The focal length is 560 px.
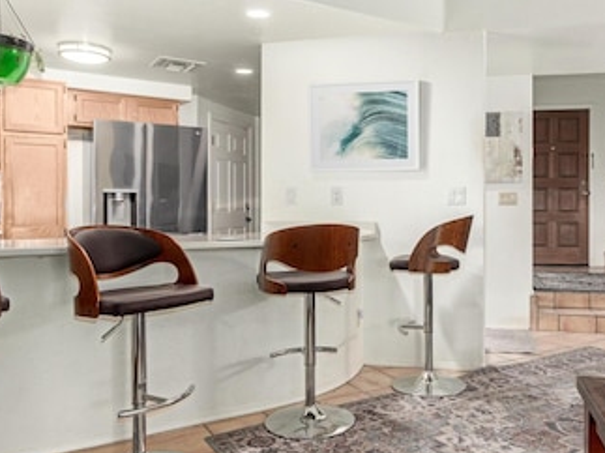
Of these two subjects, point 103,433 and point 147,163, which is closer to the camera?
point 103,433

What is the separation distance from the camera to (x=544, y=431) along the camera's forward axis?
2641 millimetres

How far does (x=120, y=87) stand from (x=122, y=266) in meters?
3.43

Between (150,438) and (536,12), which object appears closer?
(150,438)

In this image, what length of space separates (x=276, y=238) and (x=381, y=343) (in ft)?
5.23

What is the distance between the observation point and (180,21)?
361cm

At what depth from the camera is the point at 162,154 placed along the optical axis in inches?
214

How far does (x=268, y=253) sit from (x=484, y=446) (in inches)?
52.3

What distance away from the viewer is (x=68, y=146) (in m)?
5.45

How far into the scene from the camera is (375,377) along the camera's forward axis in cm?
363

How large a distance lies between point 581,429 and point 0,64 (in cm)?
311

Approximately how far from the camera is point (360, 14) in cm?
335

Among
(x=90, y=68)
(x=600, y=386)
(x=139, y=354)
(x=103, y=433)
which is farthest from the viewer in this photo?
(x=90, y=68)

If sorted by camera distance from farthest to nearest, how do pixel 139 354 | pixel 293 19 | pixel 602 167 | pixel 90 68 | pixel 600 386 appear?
pixel 602 167, pixel 90 68, pixel 293 19, pixel 139 354, pixel 600 386

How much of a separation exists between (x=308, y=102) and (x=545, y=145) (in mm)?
4402

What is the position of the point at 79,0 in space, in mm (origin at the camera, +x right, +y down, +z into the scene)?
(-1228, -1265, 3284)

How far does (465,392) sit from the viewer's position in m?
3.26

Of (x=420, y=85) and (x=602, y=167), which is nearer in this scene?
(x=420, y=85)

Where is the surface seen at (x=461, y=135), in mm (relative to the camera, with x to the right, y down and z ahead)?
(1093, -621, 3732)

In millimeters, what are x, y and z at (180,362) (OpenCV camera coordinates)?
(-592, 674, 2897)

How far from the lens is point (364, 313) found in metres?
3.91

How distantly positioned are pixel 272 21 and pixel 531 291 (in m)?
3.19

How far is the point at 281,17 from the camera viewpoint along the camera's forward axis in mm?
3442
